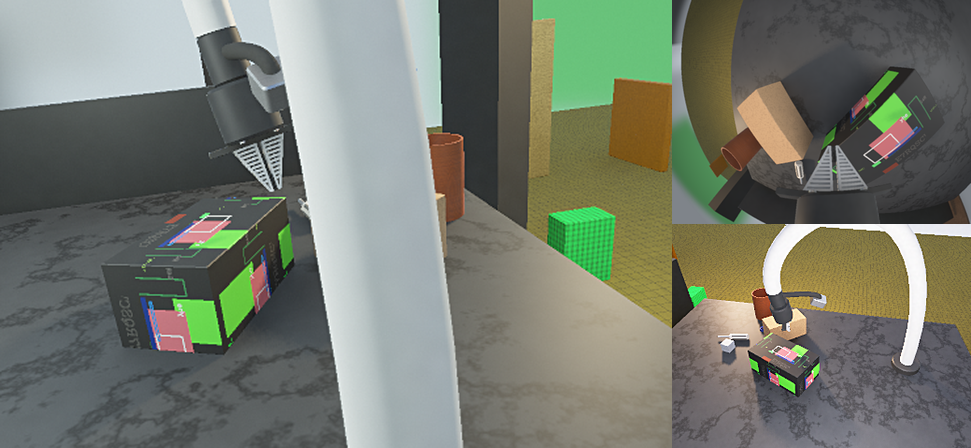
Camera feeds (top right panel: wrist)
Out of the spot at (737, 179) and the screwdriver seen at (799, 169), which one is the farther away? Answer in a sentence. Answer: I'd go with the spot at (737, 179).
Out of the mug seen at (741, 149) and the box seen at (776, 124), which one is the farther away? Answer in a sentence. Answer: I'd go with the mug.
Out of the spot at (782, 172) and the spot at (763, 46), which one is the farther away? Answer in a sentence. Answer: I'd go with the spot at (782, 172).
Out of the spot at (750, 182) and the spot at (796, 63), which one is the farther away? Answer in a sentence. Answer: I'd go with the spot at (750, 182).
